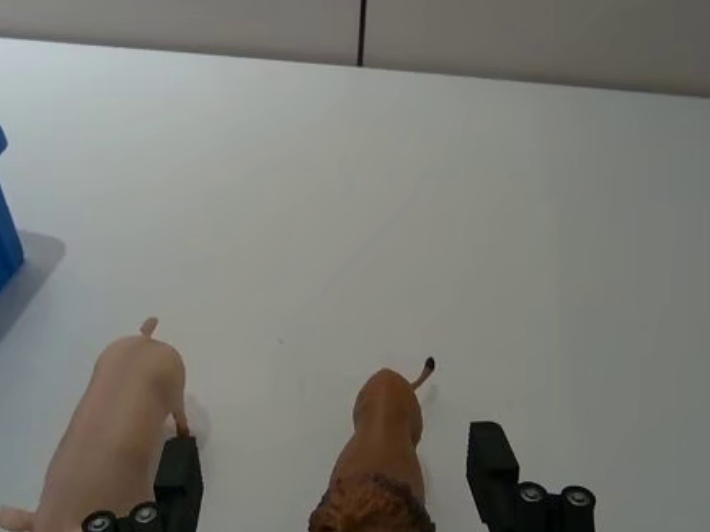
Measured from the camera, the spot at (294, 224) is 35.1cm away.
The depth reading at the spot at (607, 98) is 46.8cm.
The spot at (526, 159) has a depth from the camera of 40.8cm.
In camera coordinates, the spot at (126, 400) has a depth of 20.2cm.
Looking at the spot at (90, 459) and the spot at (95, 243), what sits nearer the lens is the spot at (90, 459).
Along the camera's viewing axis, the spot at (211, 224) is 34.8cm out.
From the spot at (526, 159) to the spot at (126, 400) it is 29.4cm.
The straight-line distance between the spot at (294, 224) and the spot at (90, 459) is 18.9cm.
